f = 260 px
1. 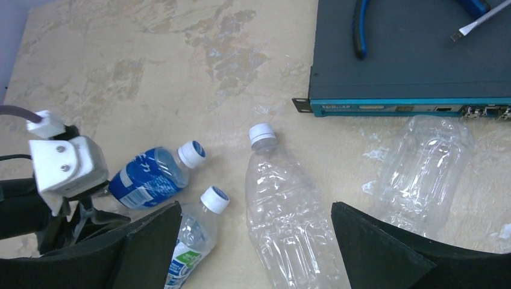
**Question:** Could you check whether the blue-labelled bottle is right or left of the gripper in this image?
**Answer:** left

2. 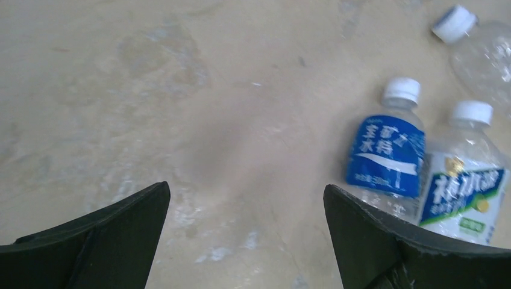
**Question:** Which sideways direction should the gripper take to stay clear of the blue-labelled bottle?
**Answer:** left

